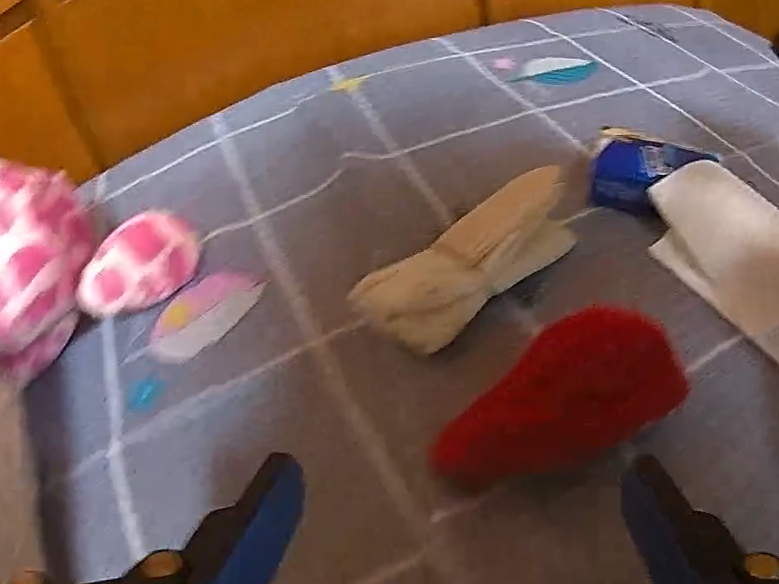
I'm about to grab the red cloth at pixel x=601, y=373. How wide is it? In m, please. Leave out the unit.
0.04
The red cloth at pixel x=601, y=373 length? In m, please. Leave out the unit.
0.09
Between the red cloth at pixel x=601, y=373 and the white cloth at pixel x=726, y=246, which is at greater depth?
white cloth
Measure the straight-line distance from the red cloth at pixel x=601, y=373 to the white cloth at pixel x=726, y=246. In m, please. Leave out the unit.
0.11
